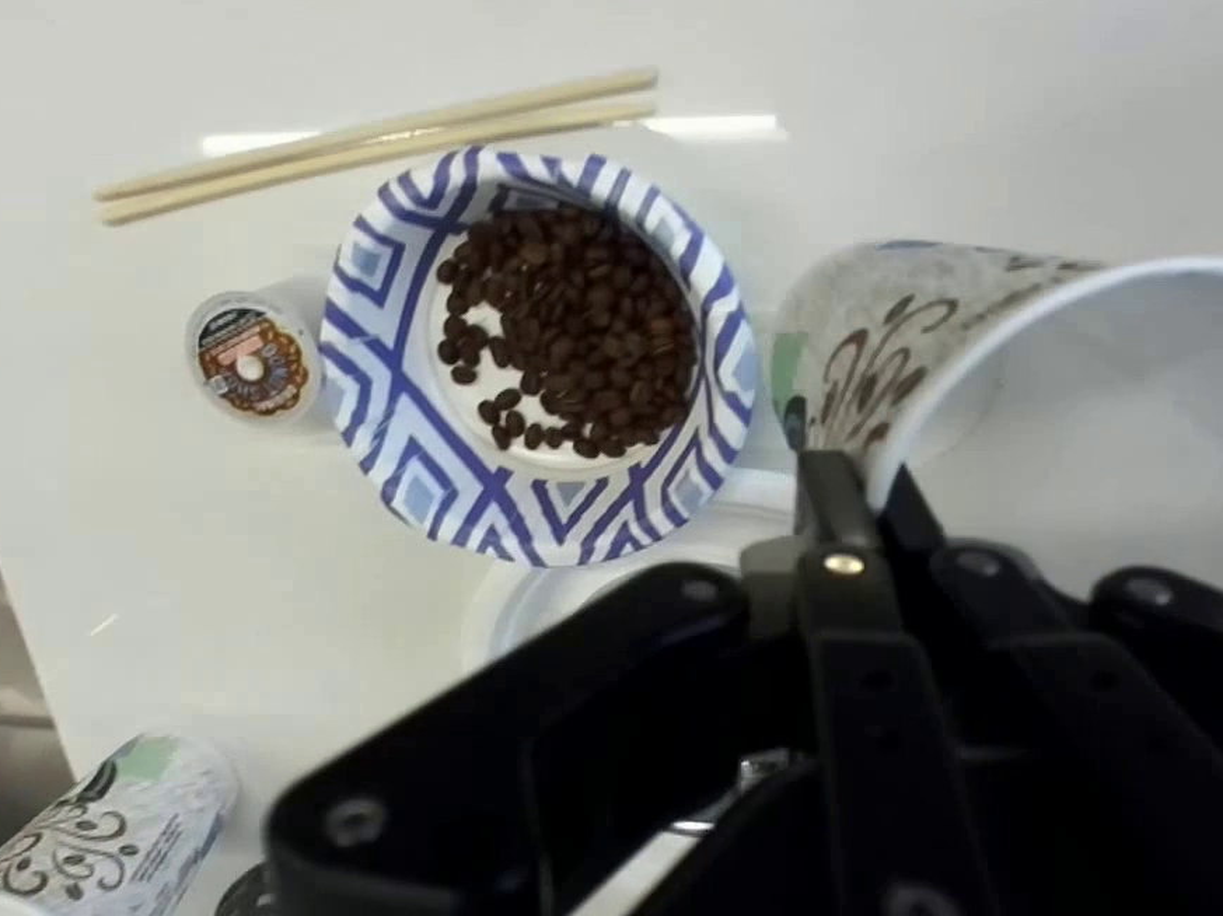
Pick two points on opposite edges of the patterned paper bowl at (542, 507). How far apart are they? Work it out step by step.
Actual size ≈ 14.3 cm
Edges: (524, 563), (555, 159)
Apparent size = √((555 - 524)² + (563 - 159)²) = 405 px
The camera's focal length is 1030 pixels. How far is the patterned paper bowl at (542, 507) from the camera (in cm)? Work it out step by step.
Depth = focal length · actual size / apparent size = 1030 · 14.3 / 405 = 36.4 cm
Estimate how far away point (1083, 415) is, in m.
0.231
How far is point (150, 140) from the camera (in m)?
0.378
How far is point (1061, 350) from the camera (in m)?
0.239
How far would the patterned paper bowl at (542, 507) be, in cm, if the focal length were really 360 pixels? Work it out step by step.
Depth = focal length · actual size / apparent size = 360 · 14.3 / 405 = 12.7 cm
